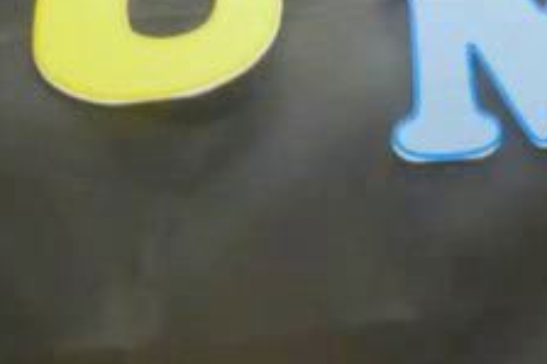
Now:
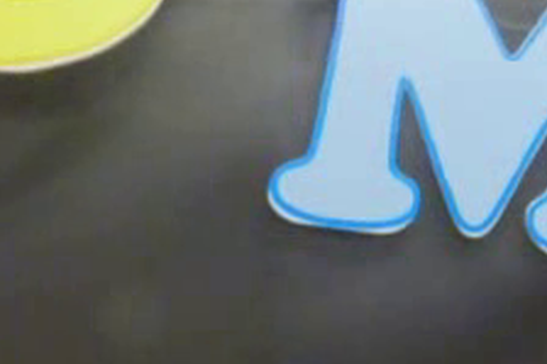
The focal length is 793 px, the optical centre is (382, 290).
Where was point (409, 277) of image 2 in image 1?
[507, 185]
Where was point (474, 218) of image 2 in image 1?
[544, 134]
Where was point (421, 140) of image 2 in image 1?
[492, 86]
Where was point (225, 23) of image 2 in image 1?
[327, 26]
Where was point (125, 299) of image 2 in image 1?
[311, 238]
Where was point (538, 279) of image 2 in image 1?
out of view
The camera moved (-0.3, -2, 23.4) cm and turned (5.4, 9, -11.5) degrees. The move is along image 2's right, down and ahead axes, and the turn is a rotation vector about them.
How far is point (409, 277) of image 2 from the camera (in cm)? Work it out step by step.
Match in image 1: (507, 185)
Lens distortion: too large to triangulate
Estimated depth ≈ 61.2 cm
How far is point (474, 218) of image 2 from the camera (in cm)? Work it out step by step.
Match in image 1: (544, 134)
Lens distortion: too large to triangulate
Estimated depth ≈ 62.6 cm
